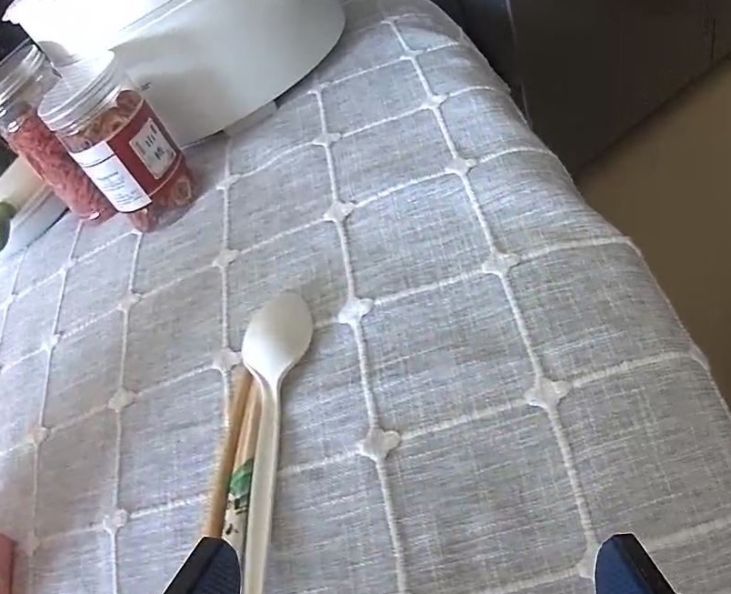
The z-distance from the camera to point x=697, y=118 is 66.8 cm.
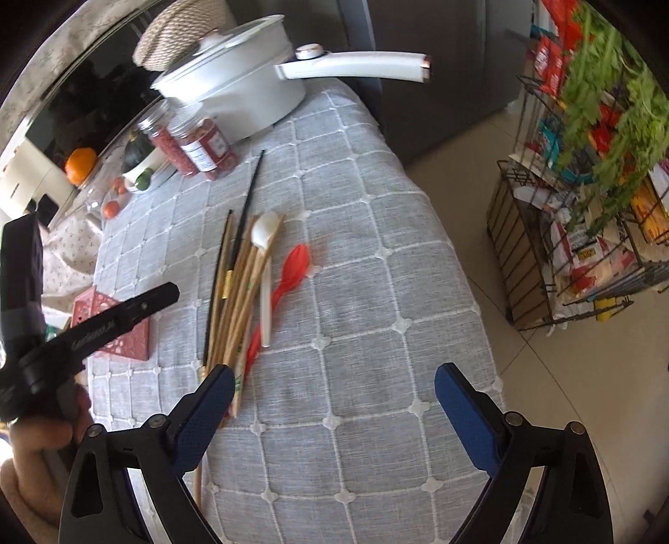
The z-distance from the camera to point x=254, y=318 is 24.0 cm.
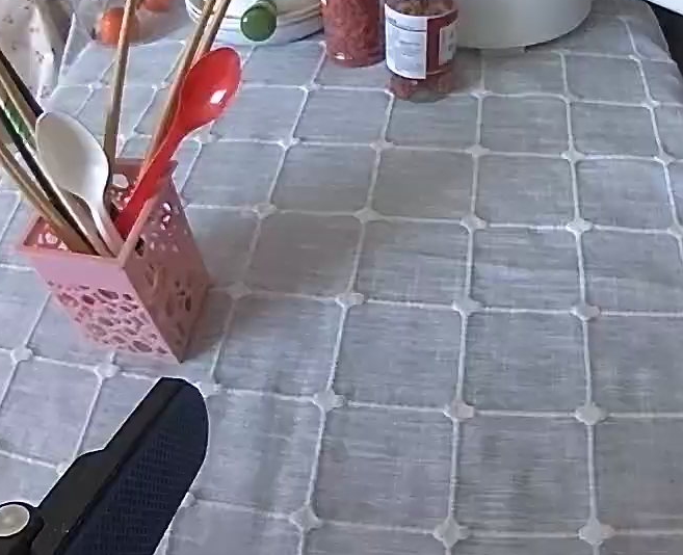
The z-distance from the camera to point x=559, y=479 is 30.6 cm.
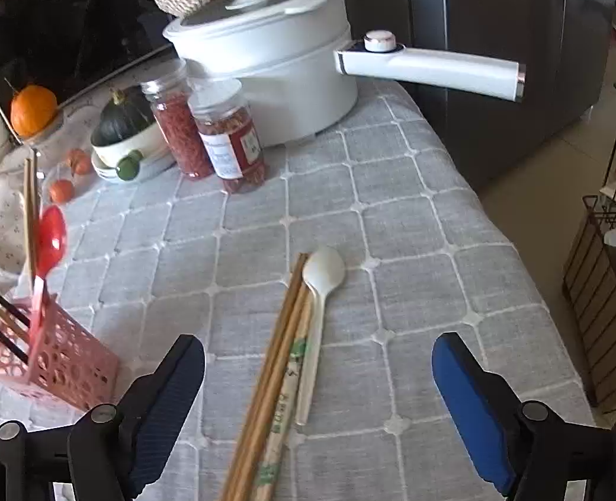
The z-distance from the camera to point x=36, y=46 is 39.4 cm.
